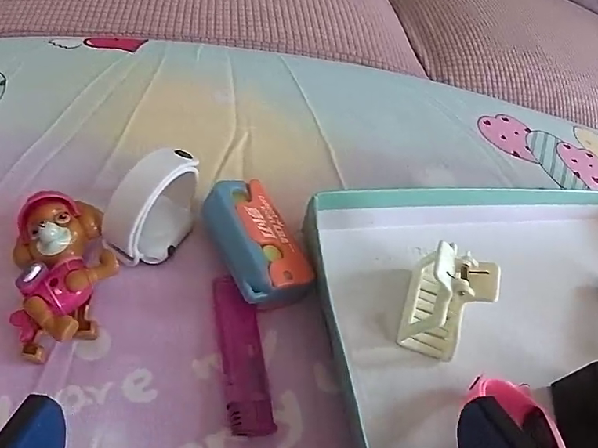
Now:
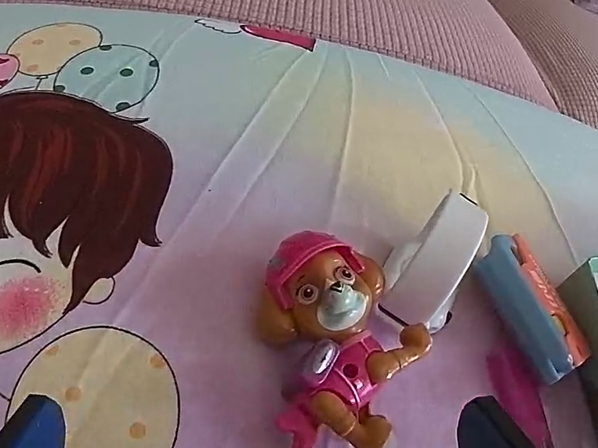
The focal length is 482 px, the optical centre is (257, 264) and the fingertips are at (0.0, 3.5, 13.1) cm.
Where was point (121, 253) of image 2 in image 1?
out of view
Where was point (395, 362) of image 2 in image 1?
[84, 277]
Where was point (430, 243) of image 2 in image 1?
[121, 188]
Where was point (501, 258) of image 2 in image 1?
[216, 198]
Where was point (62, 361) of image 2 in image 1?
out of view
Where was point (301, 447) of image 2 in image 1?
[23, 337]
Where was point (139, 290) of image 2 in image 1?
out of view
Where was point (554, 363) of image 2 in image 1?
[251, 284]
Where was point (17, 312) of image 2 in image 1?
out of view
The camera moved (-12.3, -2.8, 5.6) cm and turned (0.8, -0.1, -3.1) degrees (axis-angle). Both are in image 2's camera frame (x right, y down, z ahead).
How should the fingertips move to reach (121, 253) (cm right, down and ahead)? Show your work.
Same point in image 1: out of view, so can't triangulate
Estimated depth ≈ 18.0 cm
Right of the camera ≈ -5.3 cm
Down from the camera ≈ -0.4 cm
Offset = (right, down, depth) - fingertips = (-5.3, -0.4, 18.0) - (0.0, 3.5, 13.1) = (-5.3, -3.9, 4.9) cm
If I closed now, would that point be between the fingertips? no
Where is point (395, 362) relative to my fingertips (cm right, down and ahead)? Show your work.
Same point in image 1: (84, 277)
Lens distortion: small
Without the rotation = (84, 277) rotated by (-0.8, 0.1, 3.1) degrees = (84, 274)
Parallax in x = 84 - 395 = -311 px
Pixels from centre = 84 - 257 = -173 px
Depth = (focal length * move right - pixels from centre * move ahead) / parallax = (482 * (-12.3) - (-173) * 5.6) / (-311) = (-5928.6 - (-968.8)) / (-311) = -4959.8 / (-311) = 15.9 cm
Right of the camera ≈ 4.7 cm
Down from the camera ≈ 3.3 cm
Offset = (right, down, depth) - fingertips = (4.7, 3.3, 15.9) - (0.0, 3.5, 13.1) = (4.7, -0.2, 2.8) cm
If I closed now, would that point be between the fingertips? no
